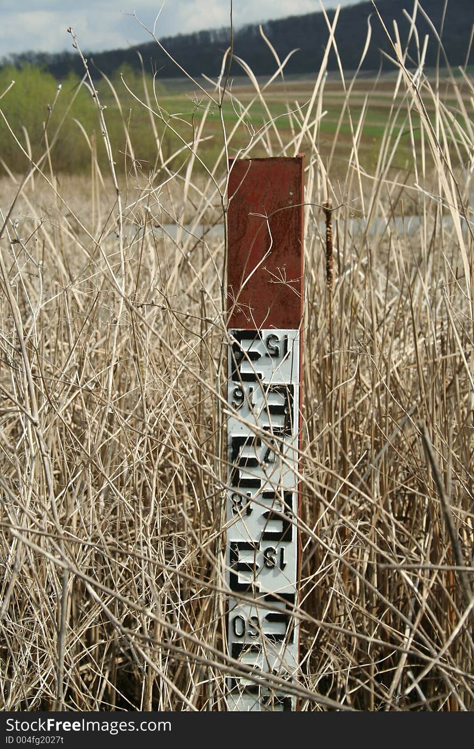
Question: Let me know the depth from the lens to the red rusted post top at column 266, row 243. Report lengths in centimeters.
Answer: Approximately 166.9 centimeters.

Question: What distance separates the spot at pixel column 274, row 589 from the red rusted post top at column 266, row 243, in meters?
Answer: Approximately 0.661 meters.

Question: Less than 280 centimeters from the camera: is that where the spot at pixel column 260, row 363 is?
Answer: Yes.

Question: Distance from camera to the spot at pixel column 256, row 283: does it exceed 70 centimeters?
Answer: Yes.

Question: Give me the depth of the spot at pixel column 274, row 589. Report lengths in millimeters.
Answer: Approximately 1666 millimeters.

